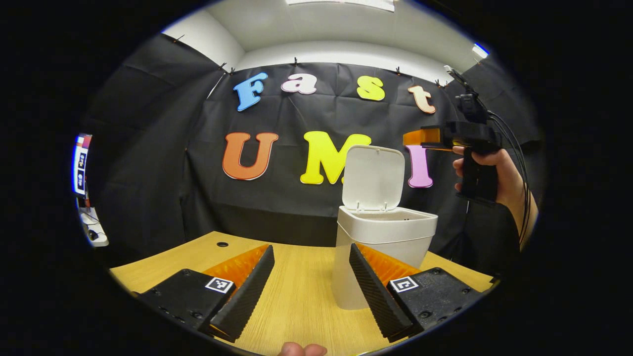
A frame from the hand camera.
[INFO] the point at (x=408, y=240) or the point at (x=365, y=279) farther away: point at (x=408, y=240)
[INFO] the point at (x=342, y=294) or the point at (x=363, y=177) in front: point at (x=342, y=294)
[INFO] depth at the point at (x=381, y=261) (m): 0.105
